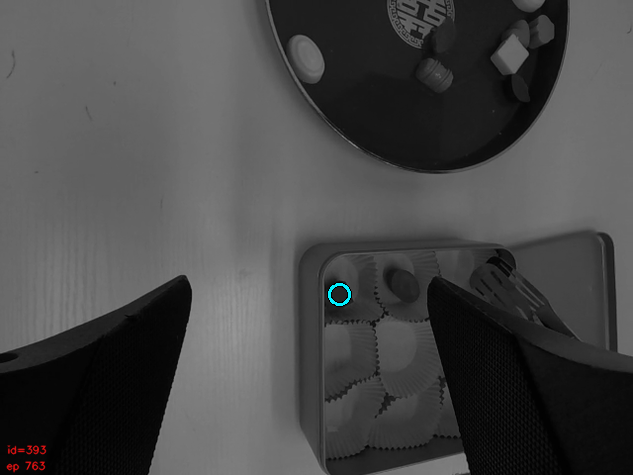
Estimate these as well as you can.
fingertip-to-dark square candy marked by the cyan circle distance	18 cm
